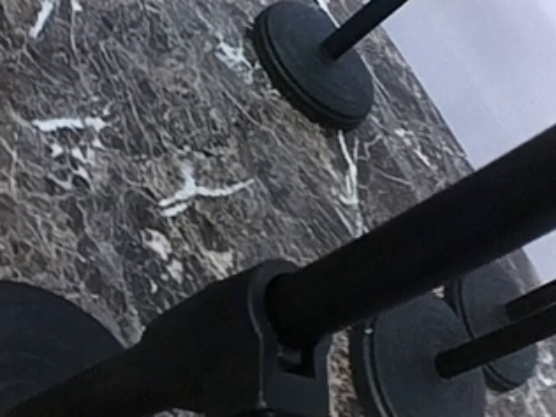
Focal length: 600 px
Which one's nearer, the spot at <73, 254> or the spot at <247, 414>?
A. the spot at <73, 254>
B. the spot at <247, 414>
B. the spot at <247, 414>
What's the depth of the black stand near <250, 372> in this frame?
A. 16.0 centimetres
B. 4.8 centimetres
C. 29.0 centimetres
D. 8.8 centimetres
D. 8.8 centimetres
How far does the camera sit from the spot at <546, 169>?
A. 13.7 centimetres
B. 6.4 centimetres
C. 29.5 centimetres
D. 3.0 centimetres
B. 6.4 centimetres
